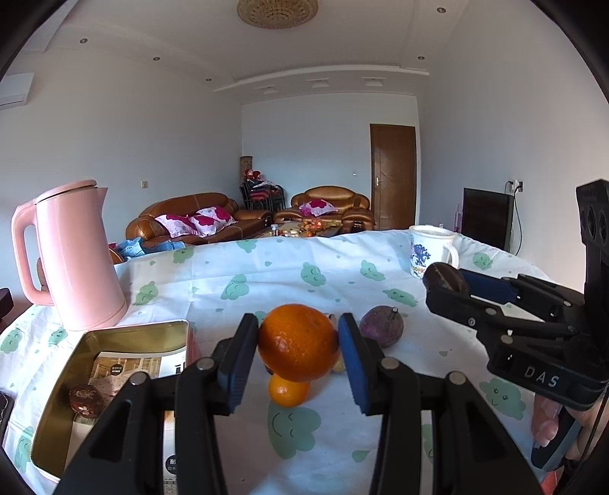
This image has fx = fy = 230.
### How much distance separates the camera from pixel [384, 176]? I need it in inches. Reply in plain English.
Seen from the camera, pixel [384, 176] lies at a depth of 153.8 in.

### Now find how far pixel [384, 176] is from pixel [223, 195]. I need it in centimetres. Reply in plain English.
distance from pixel [223, 195] to pixel [384, 176] is roughly 288.2 cm

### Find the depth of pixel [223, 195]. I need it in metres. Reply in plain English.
The camera sees pixel [223, 195] at a depth of 3.610 m.

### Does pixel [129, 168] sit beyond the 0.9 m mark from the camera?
Yes

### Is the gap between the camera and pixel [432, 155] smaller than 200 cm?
No

